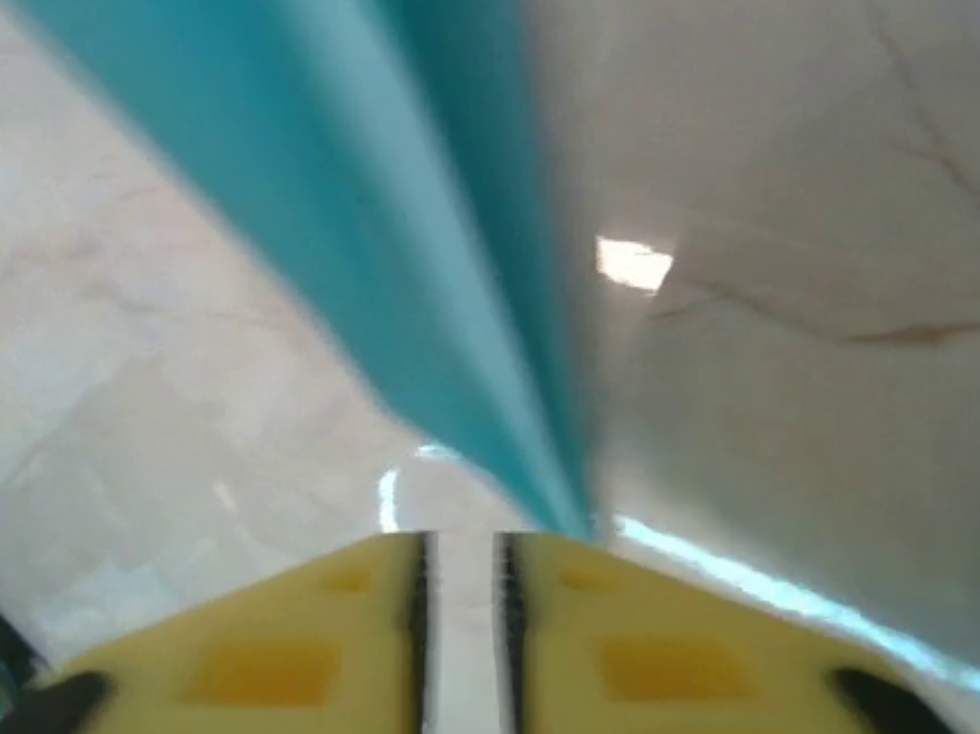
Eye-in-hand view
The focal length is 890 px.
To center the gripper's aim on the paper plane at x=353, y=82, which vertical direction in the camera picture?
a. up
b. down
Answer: a
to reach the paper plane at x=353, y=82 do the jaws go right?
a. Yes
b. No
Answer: b
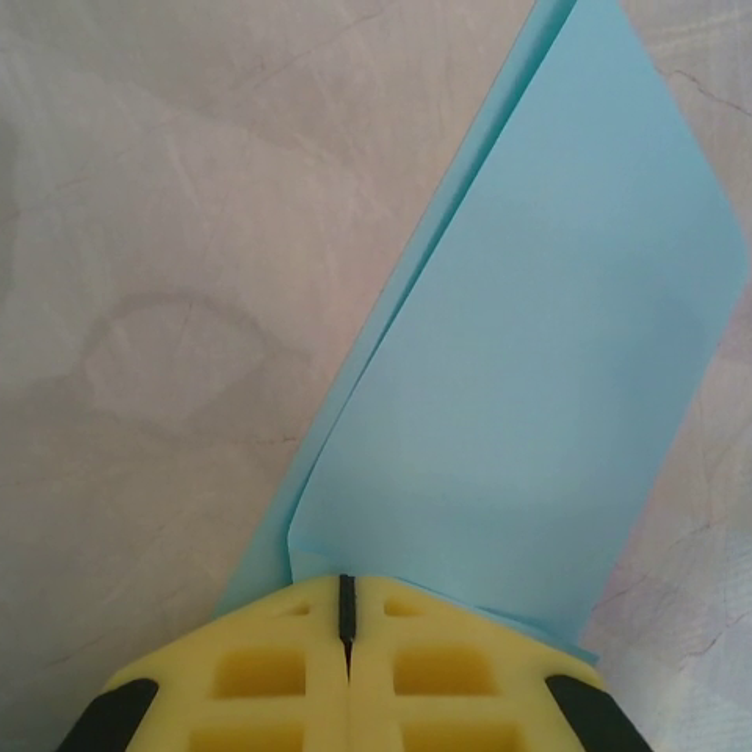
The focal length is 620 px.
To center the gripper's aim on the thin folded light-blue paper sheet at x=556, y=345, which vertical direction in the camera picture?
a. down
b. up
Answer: b
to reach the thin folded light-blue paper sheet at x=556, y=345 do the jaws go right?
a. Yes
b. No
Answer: a
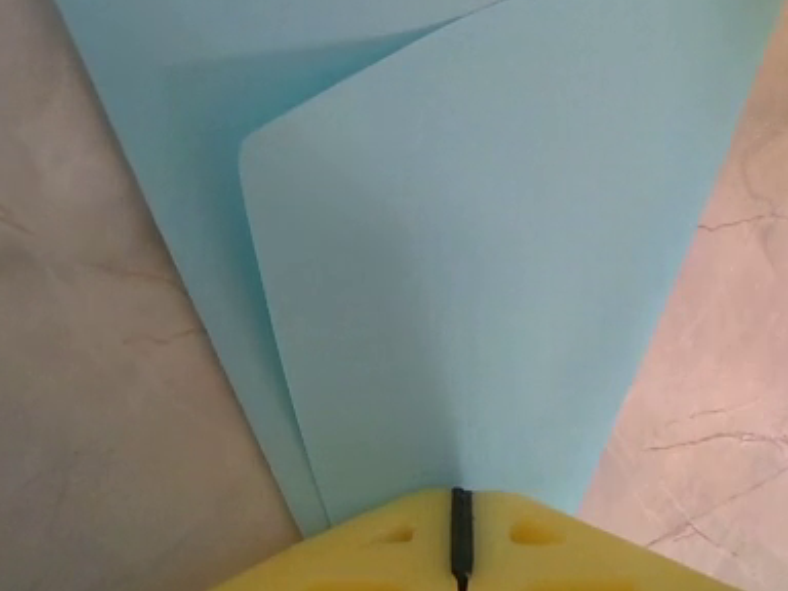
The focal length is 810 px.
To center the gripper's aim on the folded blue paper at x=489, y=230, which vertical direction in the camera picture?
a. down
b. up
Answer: b
